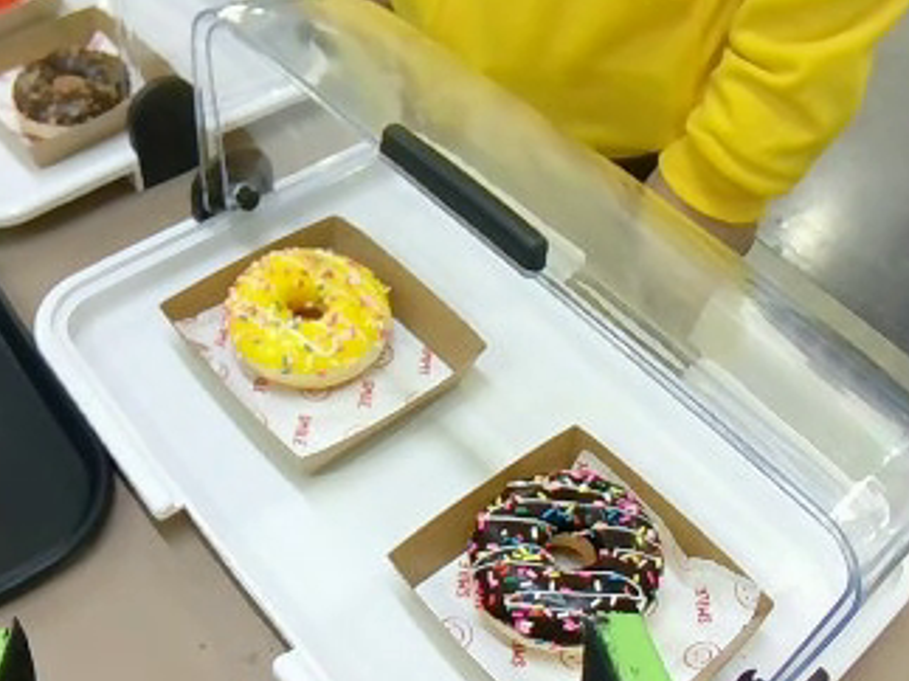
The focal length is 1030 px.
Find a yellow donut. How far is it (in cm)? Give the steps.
Location: (305, 308)
Edges: (226, 317), (389, 317)
Size in pixels = 389 − 226 = 163 px
True size ≈ 9.3 cm
Distance from the camera = focal length × true size ÷ size in pixels = 1030 × 9.3 ÷ 163 = 58.8 cm
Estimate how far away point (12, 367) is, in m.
0.62
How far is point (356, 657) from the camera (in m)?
0.48
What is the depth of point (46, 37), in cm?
85.7
